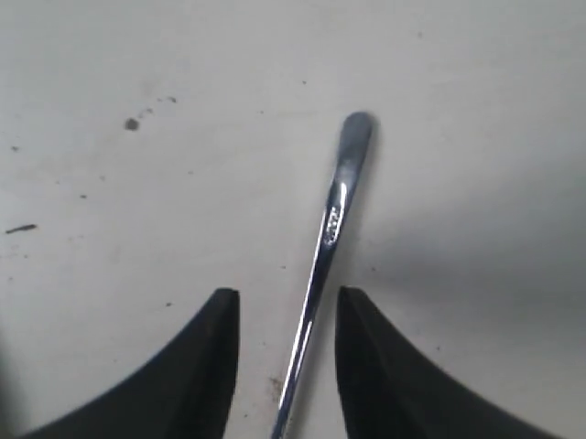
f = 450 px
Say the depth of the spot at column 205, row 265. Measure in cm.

15.9 centimetres.

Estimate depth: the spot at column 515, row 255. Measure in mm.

171 millimetres.

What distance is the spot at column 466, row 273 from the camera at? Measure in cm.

17.0 centimetres.

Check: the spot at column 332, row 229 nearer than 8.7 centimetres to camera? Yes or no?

No.

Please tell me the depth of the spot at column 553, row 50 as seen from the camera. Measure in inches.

6.5 inches.

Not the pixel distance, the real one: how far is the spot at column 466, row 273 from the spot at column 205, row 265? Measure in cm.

9.6 centimetres.

